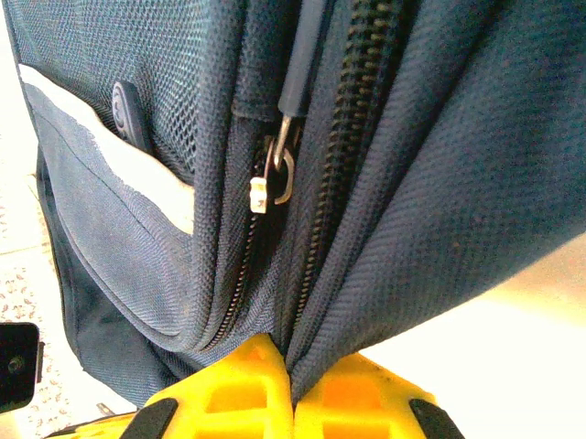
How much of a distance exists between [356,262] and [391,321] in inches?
0.50

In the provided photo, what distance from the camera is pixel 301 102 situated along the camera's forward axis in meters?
0.066

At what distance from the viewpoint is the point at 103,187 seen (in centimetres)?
13.6

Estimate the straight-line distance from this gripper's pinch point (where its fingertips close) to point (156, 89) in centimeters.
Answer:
7.9

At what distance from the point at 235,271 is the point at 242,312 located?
16 millimetres

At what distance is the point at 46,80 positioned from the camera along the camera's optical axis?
14.8 centimetres

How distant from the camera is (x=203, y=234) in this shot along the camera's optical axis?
8.2 centimetres

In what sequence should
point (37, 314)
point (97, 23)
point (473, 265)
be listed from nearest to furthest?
point (473, 265), point (97, 23), point (37, 314)

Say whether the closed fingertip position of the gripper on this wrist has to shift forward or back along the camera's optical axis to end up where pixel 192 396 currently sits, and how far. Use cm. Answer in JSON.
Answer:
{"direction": "back", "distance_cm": 2.9}

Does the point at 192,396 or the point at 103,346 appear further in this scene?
the point at 103,346

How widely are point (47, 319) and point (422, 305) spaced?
90.3 cm

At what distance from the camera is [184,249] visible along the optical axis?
0.098 m

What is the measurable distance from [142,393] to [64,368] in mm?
691

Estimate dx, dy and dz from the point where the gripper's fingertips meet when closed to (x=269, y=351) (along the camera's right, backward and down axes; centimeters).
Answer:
(-0.6, 1.1, -0.6)

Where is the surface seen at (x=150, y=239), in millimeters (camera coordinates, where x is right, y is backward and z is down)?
(-45, -114, 5)

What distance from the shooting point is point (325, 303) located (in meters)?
0.071

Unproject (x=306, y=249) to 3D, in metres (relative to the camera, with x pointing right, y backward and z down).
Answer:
(0.003, -0.073, 0.005)

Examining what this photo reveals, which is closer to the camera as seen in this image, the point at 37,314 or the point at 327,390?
the point at 327,390

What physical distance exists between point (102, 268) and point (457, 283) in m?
0.148

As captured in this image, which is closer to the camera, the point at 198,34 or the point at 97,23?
the point at 198,34

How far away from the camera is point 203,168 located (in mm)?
76

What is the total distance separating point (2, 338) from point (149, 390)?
0.077 m

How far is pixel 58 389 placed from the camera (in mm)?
713

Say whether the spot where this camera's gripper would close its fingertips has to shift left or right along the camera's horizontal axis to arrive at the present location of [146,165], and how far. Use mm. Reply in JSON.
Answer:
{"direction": "left", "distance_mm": 43}

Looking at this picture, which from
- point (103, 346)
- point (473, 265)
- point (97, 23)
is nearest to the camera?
point (473, 265)

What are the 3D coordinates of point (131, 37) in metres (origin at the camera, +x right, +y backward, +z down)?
(-0.043, -0.094, -0.049)

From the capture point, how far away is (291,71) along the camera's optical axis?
0.211 feet
